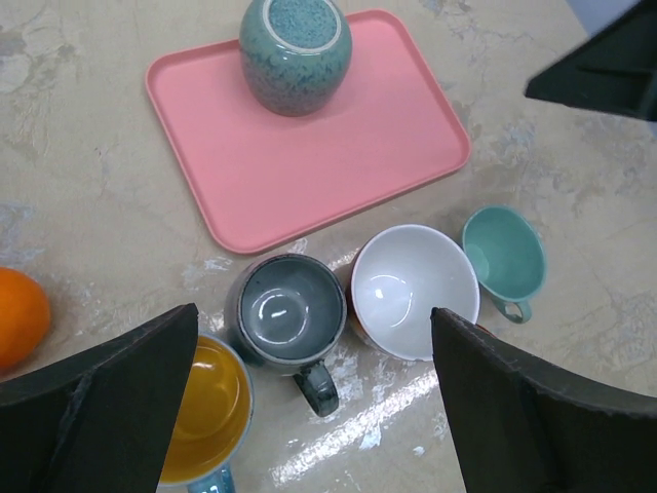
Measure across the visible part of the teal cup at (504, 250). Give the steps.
True size ≈ 9.6 cm
Edge pixels: (484, 208), (529, 301)
Size in the image = √((529 − 484)² + (301 − 208)²) = 103 px
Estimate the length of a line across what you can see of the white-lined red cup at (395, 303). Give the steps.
True size ≈ 11.5 cm
Edge pixels: (358, 336), (460, 248)
Size in the image = √((460 − 358)² + (336 − 248)²) = 135 px
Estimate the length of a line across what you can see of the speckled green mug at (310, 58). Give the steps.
True size ≈ 10.0 cm
Edge pixels: (241, 58), (350, 58)
Size in the image = 350 − 241 = 109 px
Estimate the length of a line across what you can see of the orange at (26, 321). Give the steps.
True size ≈ 6.2 cm
Edge pixels: (26, 274), (26, 359)
Size in the image = 359 − 274 = 85 px
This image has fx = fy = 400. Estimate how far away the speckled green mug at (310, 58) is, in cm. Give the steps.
Distance from the camera = focal length × true size ÷ size in the image = 400 × 10.0 ÷ 109 = 36.7 cm
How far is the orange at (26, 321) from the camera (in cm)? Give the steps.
Distance from the camera = focal length × true size ÷ size in the image = 400 × 6.2 ÷ 85 = 29.2 cm
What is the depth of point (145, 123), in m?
0.38
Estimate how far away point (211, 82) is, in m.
0.41
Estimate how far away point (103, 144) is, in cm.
36.8
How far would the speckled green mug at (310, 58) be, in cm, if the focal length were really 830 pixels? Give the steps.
Distance from the camera = focal length × true size ÷ size in the image = 830 × 10.0 ÷ 109 = 76.1 cm
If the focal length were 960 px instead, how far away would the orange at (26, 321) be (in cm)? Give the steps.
Distance from the camera = focal length × true size ÷ size in the image = 960 × 6.2 ÷ 85 = 70.0 cm
